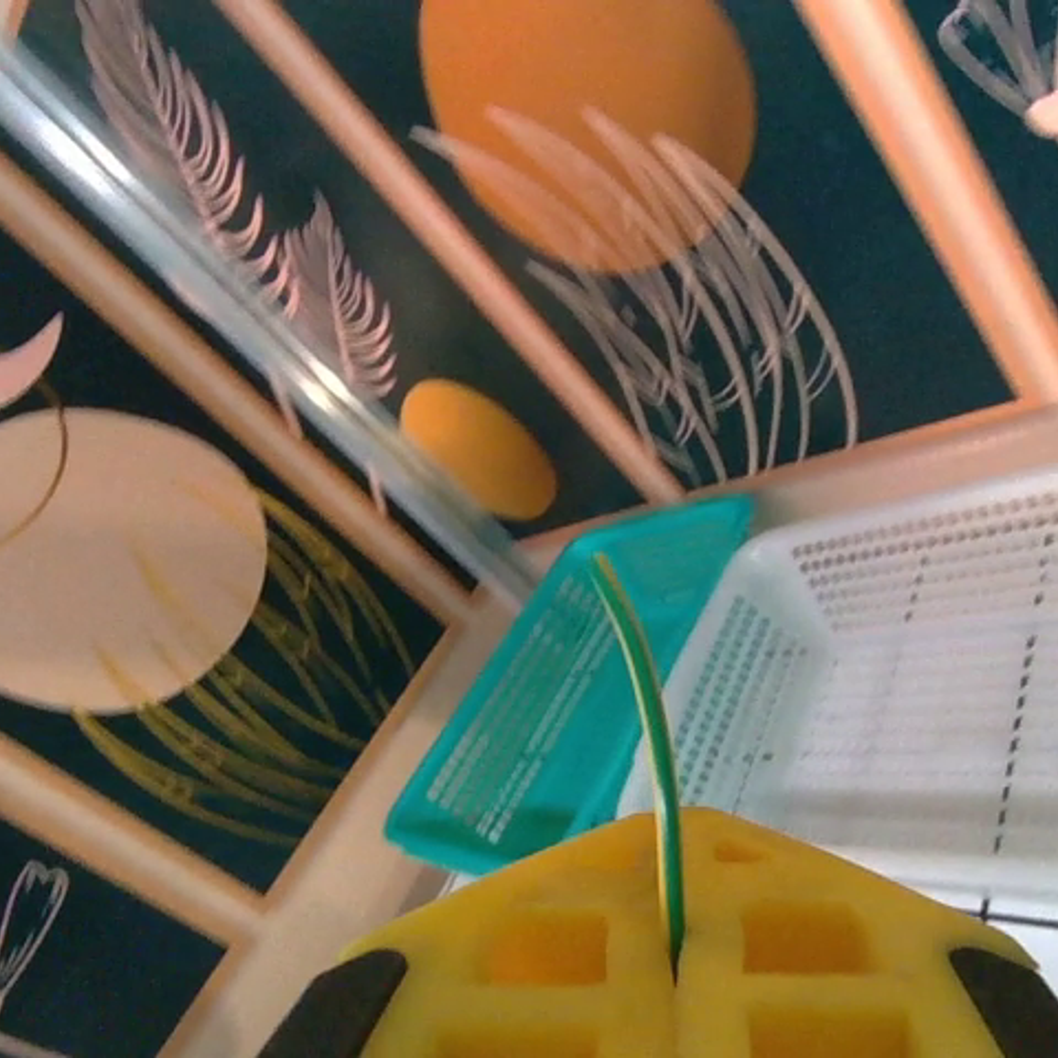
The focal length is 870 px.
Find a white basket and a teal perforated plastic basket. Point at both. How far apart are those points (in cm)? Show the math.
White basket: pixel (992, 688), depth: about 56.3 cm
Teal perforated plastic basket: pixel (527, 765), depth: about 80.0 cm
Difference across the image: about 35.3 cm
Depth difference = 80.0 - 56.3 = 23.7 cm
Total distance = sqrt(difference across the image^2 + depth difference^2) = sqrt(35.3^2 + 23.7^2) = 42.5 cm
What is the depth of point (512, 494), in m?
0.899
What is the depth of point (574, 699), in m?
0.841
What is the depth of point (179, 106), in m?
0.681
